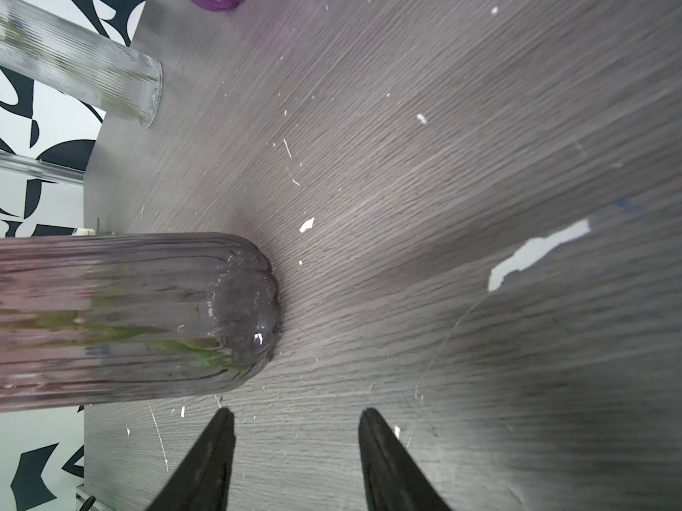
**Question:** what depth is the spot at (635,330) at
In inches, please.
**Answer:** roughly 3.7 inches

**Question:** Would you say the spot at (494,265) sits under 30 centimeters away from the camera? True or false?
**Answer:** true

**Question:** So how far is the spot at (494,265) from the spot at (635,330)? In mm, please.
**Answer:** roughly 38 millimeters

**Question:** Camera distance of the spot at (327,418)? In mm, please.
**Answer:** roughly 158 millimeters

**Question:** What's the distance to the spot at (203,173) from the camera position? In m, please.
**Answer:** roughly 0.257 meters

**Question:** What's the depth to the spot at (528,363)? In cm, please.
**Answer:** roughly 10.7 centimeters

